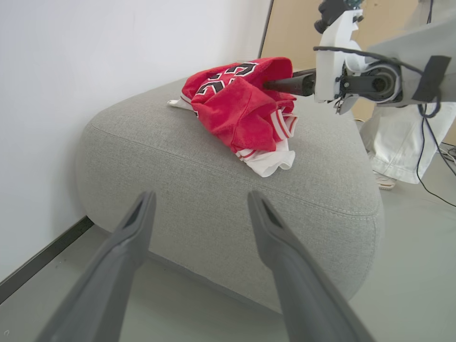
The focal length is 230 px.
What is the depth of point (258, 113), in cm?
30.7
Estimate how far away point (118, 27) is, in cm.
48.1
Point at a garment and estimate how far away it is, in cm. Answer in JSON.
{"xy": [243, 112], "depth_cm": 29.6}
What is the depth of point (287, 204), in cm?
31.5
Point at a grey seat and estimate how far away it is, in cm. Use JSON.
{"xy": [150, 148], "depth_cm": 37.1}
